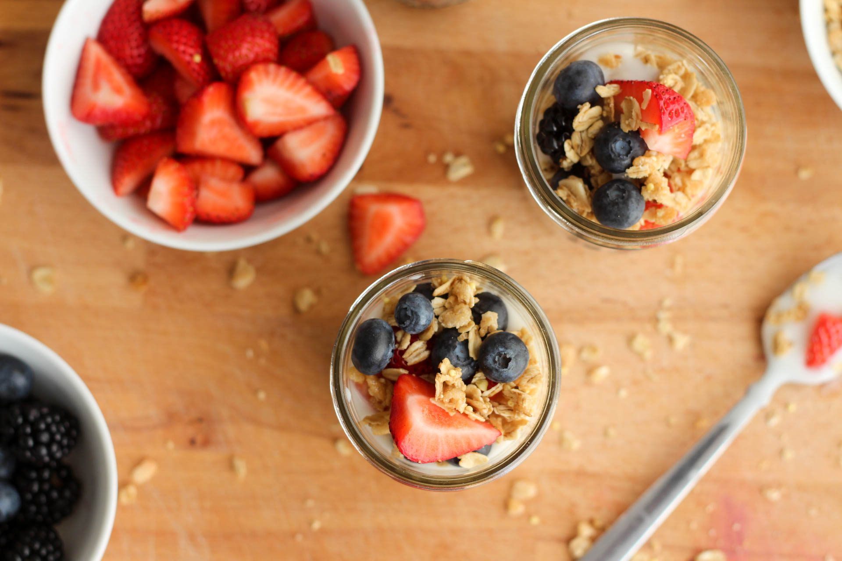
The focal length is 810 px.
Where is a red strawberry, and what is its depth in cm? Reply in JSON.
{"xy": [432, 425], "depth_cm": 24.2}
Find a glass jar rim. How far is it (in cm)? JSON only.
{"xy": [539, 335], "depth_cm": 26.7}
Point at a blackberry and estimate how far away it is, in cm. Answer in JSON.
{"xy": [46, 493], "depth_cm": 28.4}
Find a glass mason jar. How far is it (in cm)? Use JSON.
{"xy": [658, 44], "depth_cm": 28.1}
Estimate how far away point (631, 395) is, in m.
0.313
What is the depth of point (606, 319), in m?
0.311
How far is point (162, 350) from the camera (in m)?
0.307
